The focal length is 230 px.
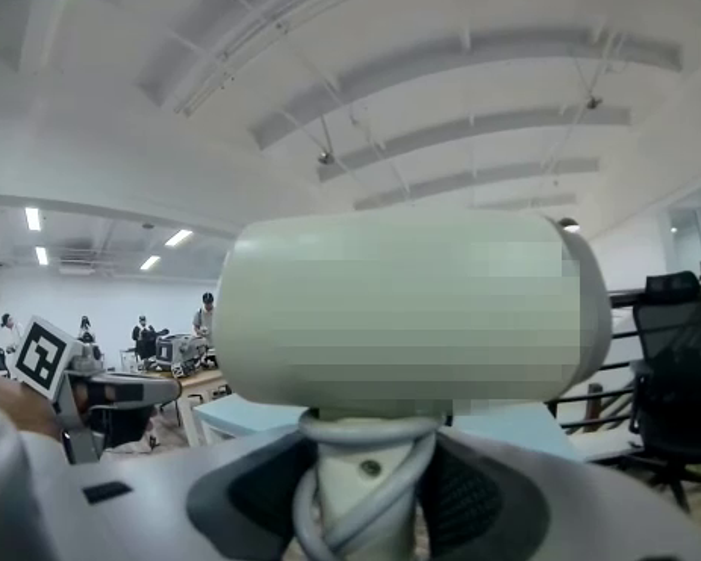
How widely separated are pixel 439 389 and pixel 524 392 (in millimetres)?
30

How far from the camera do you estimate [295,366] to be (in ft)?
0.211

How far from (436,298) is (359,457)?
0.195 feet

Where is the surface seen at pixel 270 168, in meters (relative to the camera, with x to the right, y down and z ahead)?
(-1.283, -1.799, 3.468)

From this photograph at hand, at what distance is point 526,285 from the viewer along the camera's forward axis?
5.6 centimetres

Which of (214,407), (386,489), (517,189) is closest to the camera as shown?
(386,489)

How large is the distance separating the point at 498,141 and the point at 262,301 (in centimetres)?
504.8

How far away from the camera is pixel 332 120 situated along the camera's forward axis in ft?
10.130

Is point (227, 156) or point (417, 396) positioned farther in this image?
point (227, 156)

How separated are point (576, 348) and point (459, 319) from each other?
0.045 m

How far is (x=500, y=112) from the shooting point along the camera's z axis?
9.454ft

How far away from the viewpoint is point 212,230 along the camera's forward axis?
2.595 m

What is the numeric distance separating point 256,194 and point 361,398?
375.1 cm

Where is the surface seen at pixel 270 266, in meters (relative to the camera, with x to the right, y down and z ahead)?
(-0.024, -0.004, 0.068)

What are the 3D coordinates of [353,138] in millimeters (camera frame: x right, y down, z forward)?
(20, -2372, 3565)

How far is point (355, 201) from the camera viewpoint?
18.946 feet

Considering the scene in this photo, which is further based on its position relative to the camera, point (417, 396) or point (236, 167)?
point (236, 167)

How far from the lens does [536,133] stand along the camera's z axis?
3040mm

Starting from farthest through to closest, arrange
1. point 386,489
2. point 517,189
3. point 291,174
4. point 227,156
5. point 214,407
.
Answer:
point 517,189, point 291,174, point 227,156, point 214,407, point 386,489

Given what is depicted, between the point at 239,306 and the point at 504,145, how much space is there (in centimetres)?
522.2

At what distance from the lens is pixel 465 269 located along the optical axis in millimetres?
59

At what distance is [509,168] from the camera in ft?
13.688

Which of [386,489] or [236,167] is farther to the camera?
[236,167]
